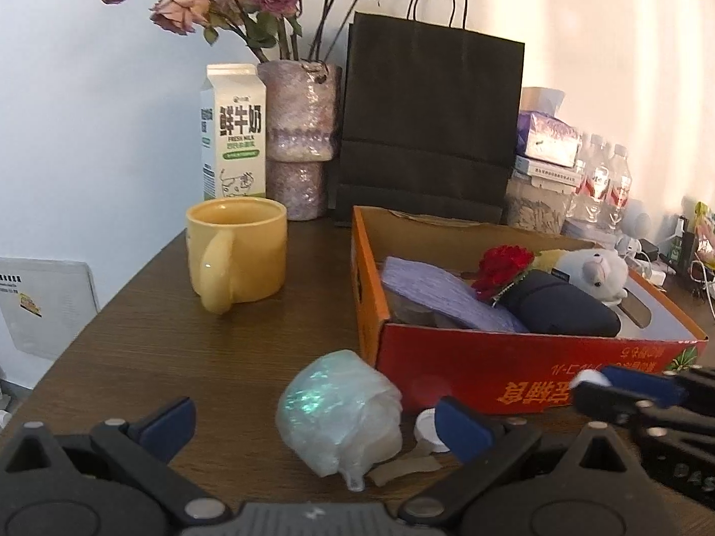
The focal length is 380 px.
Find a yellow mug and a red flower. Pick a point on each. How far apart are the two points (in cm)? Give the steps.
Yellow mug: pixel (236, 235), depth ≈ 30.7 cm
Red flower: pixel (501, 265), depth ≈ 28.2 cm
Gap in the image plane ≈ 22.1 cm
Depth gap = 30.7 - 28.2 = 2.5 cm
Straight-line distance = sqrt(gap in the image plane^2 + depth gap^2) = sqrt(22.1^2 + 2.5^2) = 22.2 cm
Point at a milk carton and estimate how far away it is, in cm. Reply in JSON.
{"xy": [233, 93], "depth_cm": 41.7}
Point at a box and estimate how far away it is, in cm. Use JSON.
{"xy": [496, 371], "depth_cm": 20.8}
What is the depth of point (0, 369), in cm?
102.4
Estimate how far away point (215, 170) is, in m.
0.458
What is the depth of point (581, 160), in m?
0.522
